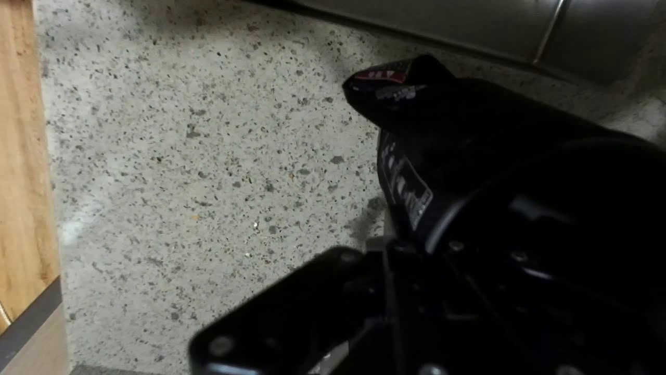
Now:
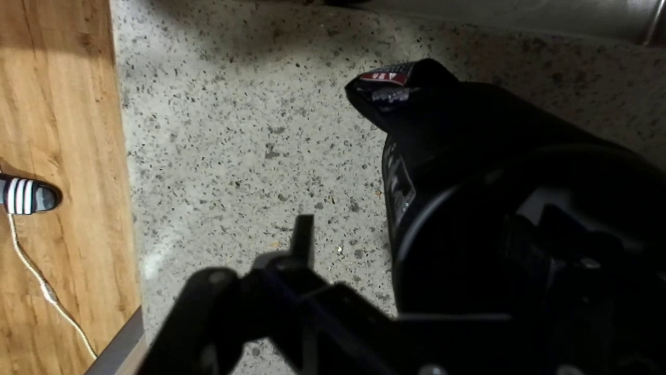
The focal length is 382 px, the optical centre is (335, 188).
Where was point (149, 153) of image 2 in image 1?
[69, 124]
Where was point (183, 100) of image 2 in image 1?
[105, 75]
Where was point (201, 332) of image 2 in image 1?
on the gripper
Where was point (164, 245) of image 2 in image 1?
[84, 213]
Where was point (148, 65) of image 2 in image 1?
[69, 38]
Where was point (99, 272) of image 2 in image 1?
[18, 238]
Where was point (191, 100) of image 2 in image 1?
[114, 76]
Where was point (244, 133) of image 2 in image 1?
[166, 112]
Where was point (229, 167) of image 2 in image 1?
[151, 143]
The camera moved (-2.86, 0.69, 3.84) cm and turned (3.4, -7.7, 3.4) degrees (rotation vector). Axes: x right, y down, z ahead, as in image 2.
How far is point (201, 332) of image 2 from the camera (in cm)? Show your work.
Same point in image 1: it moves with the camera, so can't triangulate
Depth by eye ≈ 8.8 cm
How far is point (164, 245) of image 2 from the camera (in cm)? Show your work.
Same point in image 1: (84, 213)
Lens distortion: small
Without the rotation = (84, 213) rotated by (-3.4, 7.7, -3.4) degrees = (153, 246)
Disparity in x = 153 - 164 = -11 px
Pixels from centre = 153 - 335 = -182 px
Depth = (focal length * move right - pixels from centre * move ahead) / disparity = (382 * (-2.86) - (-182) * 3.84) / (-11) = (-1092.52 - (-698.88)) / (-11) = -393.64 / (-11) = 35.8 cm
